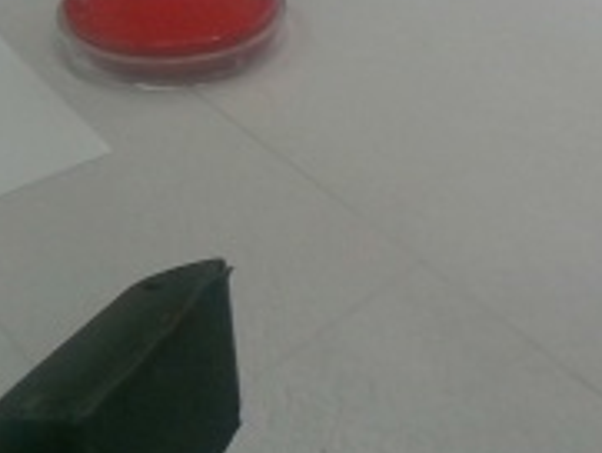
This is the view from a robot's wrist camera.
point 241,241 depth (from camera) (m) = 0.211
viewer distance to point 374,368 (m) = 0.175
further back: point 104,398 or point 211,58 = point 211,58
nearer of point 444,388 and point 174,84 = point 444,388
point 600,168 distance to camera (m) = 0.226
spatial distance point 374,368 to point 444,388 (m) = 0.018
